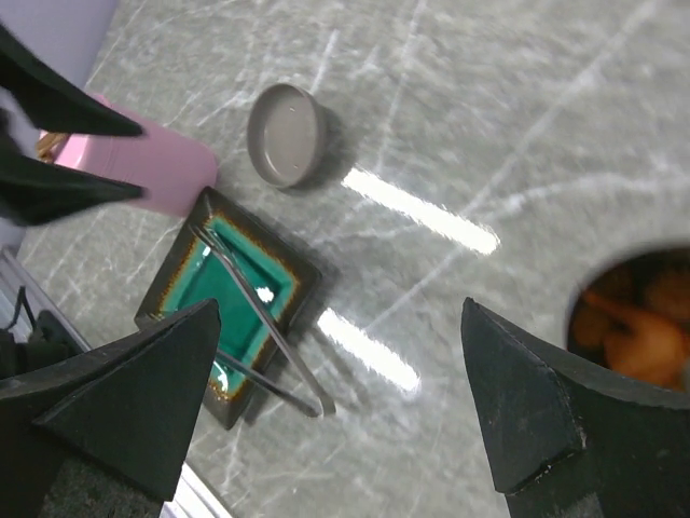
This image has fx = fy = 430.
The actual distance between the surface at (214, 165) and the surface at (217, 101) is close to 91 mm.
The actual distance between the surface at (512, 281) and the surface at (463, 154) is close to 127 mm.
The actual distance between the surface at (104, 146) and the surface at (249, 500) is close to 405 mm.
Of the surface at (214, 165) and the surface at (249, 500), the one nearer the lens is the surface at (249, 500).
